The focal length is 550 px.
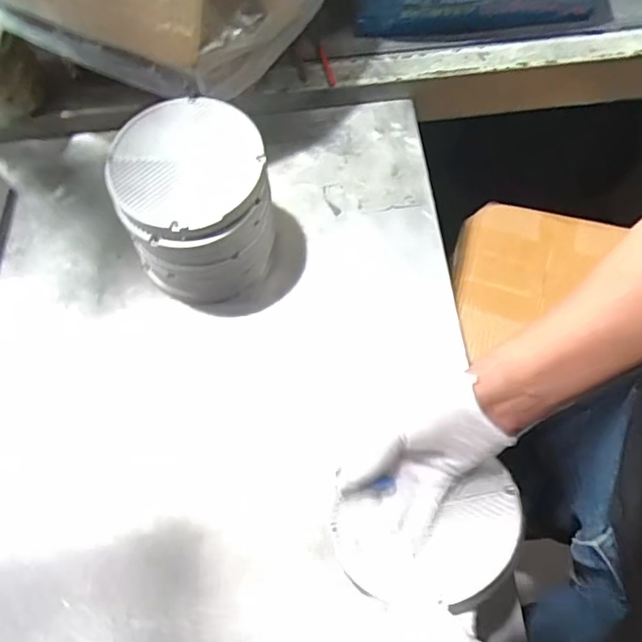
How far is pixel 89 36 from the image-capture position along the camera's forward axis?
0.56 m

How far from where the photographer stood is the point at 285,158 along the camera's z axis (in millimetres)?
684

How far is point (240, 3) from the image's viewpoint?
521mm

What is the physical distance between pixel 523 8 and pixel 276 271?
0.46 meters

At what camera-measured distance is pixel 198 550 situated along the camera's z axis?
1.636 ft

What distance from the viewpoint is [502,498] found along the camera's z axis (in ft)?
1.30

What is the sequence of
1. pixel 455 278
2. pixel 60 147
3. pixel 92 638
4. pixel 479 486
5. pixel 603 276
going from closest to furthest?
pixel 603 276, pixel 479 486, pixel 92 638, pixel 60 147, pixel 455 278

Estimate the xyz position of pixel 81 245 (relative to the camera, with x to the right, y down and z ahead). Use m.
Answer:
(-0.279, -0.088, 0.636)

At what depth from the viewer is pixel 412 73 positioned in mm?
695

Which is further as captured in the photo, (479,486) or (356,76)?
(356,76)

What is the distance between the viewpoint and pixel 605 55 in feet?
2.27

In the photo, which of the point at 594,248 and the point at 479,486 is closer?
the point at 479,486

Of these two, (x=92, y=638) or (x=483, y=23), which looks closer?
(x=92, y=638)

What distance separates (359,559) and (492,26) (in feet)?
2.17

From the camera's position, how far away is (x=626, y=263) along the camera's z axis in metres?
0.34

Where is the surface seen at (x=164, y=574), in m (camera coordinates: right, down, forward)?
(-0.142, 0.229, 0.493)

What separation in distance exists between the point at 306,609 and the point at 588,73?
718mm

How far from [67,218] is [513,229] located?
2.258ft

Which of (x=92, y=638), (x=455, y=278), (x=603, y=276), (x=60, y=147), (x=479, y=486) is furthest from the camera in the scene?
(x=455, y=278)

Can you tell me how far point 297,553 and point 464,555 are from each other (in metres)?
0.18

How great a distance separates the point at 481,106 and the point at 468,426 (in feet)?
1.79

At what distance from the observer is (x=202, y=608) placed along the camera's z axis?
1.585ft

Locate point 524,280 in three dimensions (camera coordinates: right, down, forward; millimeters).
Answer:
(324, -65, 872)
